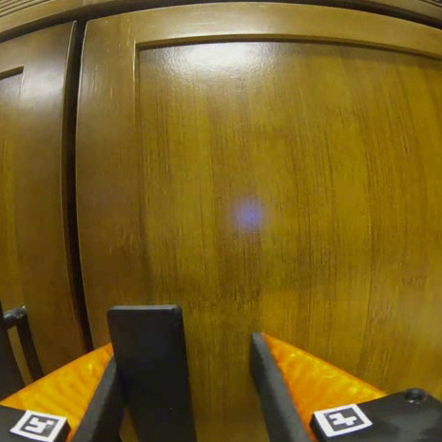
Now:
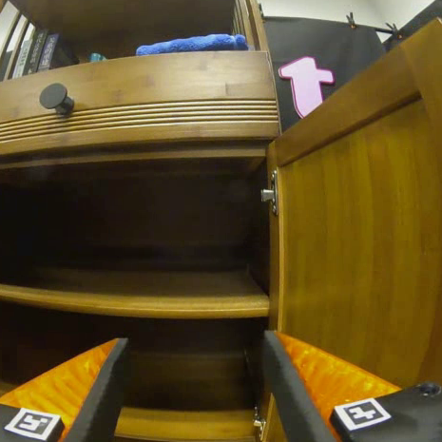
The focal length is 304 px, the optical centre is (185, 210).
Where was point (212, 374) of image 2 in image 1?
hidden
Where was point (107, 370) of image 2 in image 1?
on the gripper
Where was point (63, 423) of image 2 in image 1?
on the gripper
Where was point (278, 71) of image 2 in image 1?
hidden
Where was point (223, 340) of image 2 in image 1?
hidden
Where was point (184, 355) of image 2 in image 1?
hidden
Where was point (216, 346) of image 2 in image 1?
hidden
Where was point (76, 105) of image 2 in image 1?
out of view
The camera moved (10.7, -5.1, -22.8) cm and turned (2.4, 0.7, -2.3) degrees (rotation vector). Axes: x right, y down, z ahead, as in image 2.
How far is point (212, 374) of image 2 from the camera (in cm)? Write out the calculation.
Match in image 1: hidden, so can't triangulate
Estimated depth ~ 65.9 cm
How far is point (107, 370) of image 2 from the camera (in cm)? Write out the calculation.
Match in image 1: it moves with the camera, so can't triangulate
Estimated depth ~ 10.8 cm
